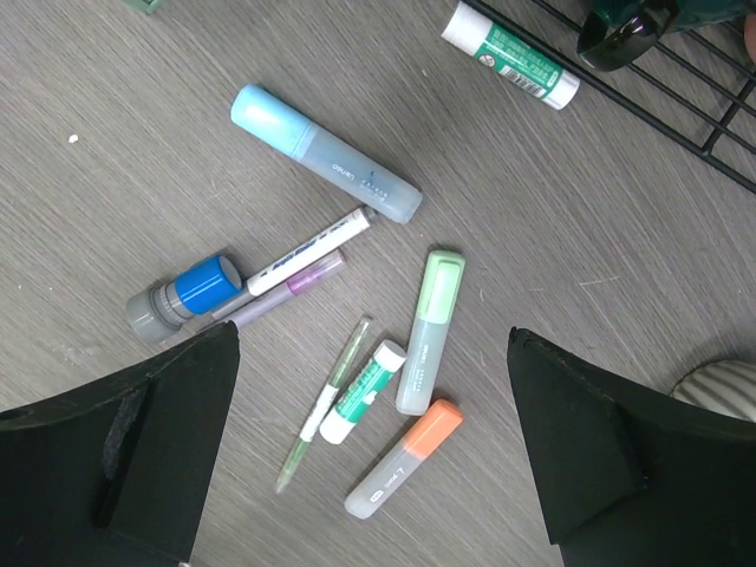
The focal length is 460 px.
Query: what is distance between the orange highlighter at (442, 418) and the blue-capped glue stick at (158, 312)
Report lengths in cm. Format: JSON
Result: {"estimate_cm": 19.7}
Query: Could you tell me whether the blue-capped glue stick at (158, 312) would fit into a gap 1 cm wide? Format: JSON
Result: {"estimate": false}
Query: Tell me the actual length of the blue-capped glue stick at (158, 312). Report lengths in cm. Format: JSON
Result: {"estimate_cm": 6.8}
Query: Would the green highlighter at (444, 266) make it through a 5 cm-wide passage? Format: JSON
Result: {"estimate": true}
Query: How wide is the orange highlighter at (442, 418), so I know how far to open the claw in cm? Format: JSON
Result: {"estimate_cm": 2.2}
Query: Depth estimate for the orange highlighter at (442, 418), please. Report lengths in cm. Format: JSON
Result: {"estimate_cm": 32.2}
